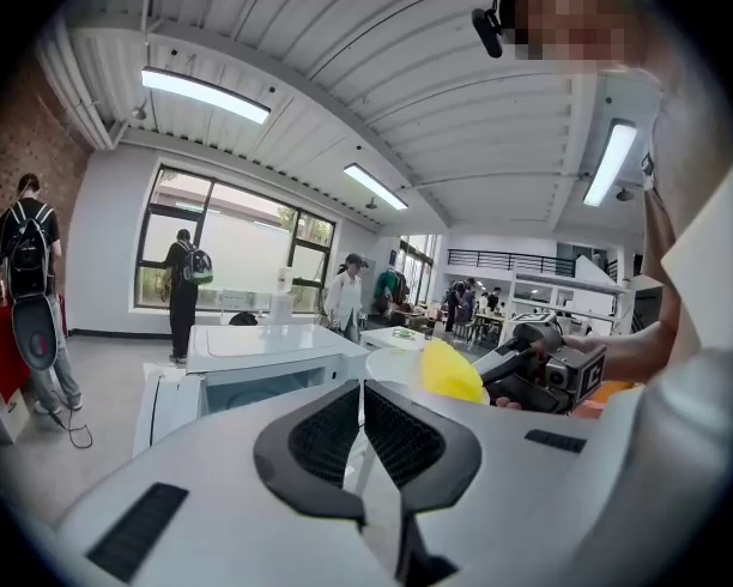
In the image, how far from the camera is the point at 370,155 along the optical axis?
6.651 ft

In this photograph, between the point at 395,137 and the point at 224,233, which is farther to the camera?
the point at 224,233

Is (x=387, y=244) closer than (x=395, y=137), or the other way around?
(x=395, y=137)

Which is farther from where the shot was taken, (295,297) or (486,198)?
(295,297)

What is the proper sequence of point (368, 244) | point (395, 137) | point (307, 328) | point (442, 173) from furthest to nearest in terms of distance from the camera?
point (368, 244) > point (442, 173) > point (395, 137) > point (307, 328)

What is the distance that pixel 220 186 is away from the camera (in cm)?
230.6

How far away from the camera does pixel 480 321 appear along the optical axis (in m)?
4.121

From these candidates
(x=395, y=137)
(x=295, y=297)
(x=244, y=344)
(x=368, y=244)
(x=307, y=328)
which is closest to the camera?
(x=244, y=344)

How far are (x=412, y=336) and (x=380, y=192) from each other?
193.2 cm

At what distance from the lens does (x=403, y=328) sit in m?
2.296

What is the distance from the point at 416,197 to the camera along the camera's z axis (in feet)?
8.834

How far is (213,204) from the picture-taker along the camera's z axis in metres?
2.297

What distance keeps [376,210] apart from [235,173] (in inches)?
112.30

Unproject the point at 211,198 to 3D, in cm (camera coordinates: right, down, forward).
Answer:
(-258.6, -159.8, 224.6)

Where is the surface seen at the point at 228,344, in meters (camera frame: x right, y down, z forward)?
(-0.331, 0.123, 0.363)

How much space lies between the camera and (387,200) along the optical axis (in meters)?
2.522

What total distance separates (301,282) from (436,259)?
4.499m

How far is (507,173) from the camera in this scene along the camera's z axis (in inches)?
64.73

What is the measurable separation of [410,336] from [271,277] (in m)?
2.825

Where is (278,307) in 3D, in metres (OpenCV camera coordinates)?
(-1.448, 0.230, 2.797)

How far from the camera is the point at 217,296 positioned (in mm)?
2598

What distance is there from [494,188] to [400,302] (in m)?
3.698

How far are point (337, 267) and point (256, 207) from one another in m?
2.041
